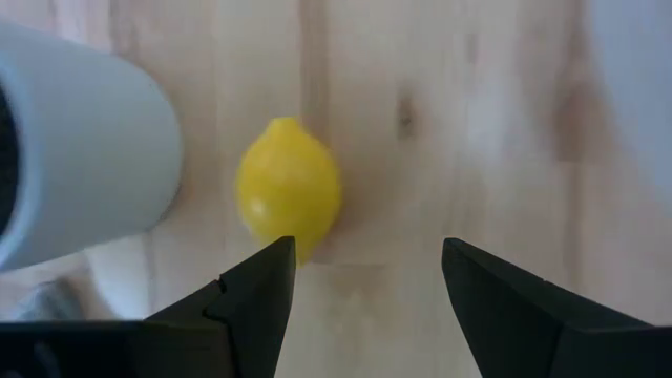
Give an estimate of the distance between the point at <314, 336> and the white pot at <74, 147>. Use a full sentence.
As the crow flies, the point at <314, 336> to the white pot at <74, 147> is 144 mm.
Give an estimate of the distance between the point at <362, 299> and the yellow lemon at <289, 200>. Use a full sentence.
As the crow flies, the point at <362, 299> to the yellow lemon at <289, 200> is 76 mm.
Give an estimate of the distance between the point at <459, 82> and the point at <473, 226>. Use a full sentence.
As the crow flies, the point at <459, 82> to the point at <473, 226> is 71 mm.
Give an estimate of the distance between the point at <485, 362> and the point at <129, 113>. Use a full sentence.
As the crow flies, the point at <485, 362> to the point at <129, 113> is 154 mm.
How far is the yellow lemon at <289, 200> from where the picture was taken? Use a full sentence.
The distance from the camera to the yellow lemon at <289, 200> is 143 mm.
